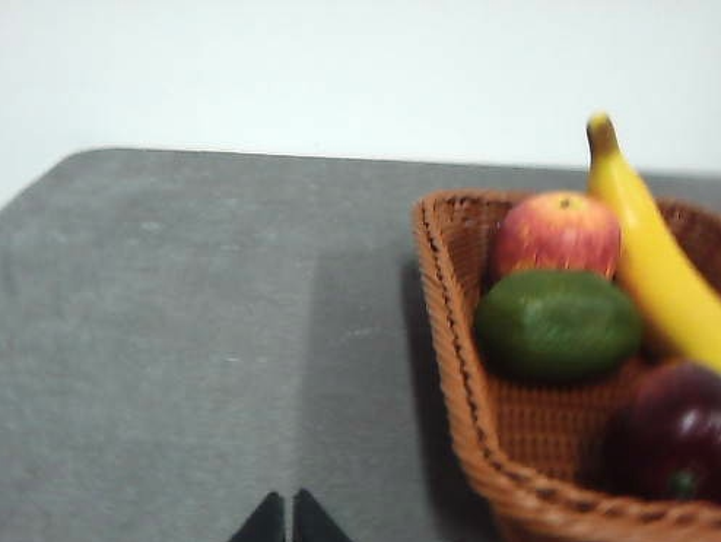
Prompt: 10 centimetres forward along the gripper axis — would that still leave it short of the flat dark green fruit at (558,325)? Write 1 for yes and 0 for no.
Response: 1

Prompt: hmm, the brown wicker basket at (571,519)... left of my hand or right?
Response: right

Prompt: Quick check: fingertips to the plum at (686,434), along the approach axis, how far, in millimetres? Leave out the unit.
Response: 108

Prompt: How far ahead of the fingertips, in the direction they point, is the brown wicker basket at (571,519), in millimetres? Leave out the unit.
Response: 65

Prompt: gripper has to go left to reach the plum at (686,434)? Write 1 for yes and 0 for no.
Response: 0

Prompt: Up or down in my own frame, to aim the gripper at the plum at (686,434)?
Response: down

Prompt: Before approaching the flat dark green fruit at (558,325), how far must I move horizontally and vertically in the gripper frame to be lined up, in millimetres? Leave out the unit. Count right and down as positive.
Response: (127, 28)

